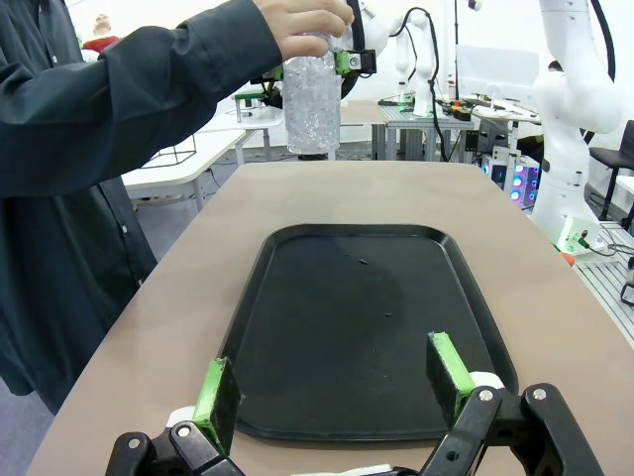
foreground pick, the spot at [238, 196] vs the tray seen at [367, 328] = the tray seen at [367, 328]
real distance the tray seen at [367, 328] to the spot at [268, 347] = 10.0 cm
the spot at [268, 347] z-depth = 33.8 cm
